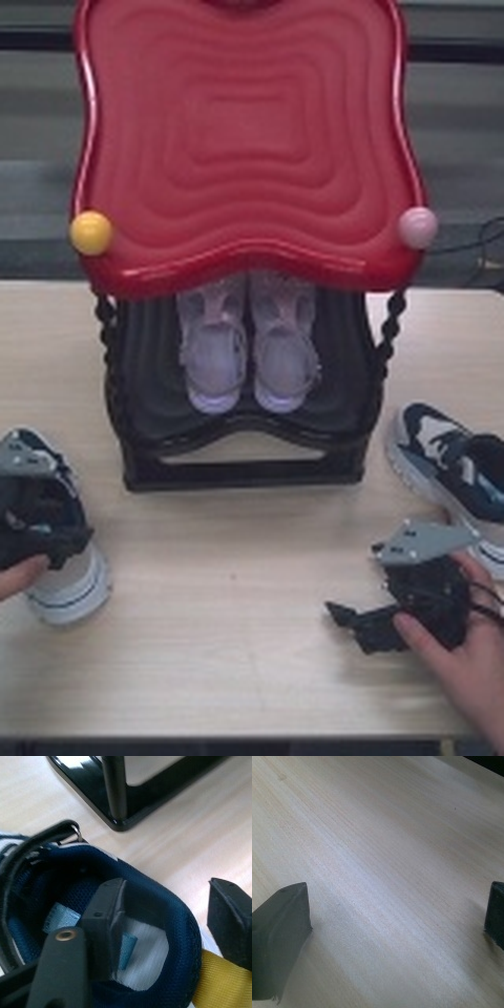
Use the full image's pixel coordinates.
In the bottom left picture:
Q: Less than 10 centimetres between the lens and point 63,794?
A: No.
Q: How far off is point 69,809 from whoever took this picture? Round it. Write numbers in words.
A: Twenty-three centimetres.
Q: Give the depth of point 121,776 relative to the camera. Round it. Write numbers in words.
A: Sixteen centimetres.
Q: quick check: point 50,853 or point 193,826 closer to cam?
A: Point 50,853.
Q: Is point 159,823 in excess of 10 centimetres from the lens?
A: Yes.
